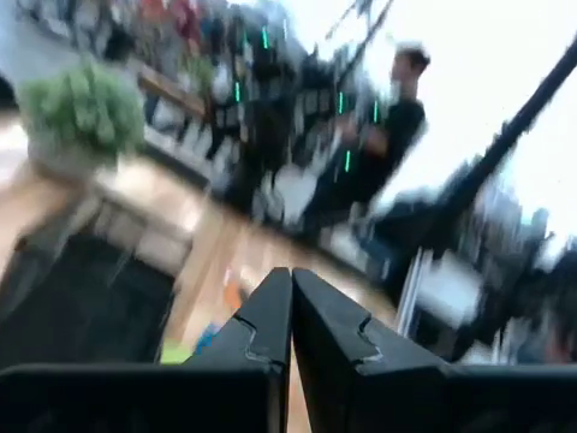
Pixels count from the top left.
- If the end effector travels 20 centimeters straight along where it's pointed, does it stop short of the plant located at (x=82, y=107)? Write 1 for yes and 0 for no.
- 1
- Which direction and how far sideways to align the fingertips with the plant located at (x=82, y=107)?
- left 21.4 centimeters
